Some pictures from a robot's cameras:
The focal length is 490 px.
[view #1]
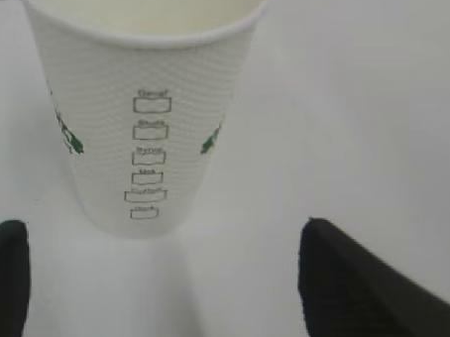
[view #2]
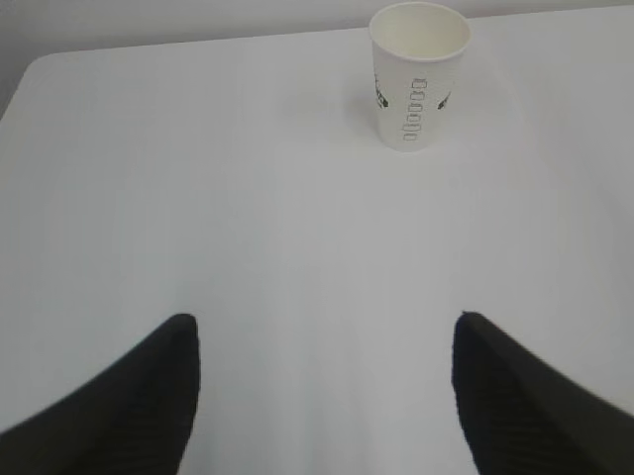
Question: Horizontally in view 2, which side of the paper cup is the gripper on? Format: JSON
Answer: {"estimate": "left"}

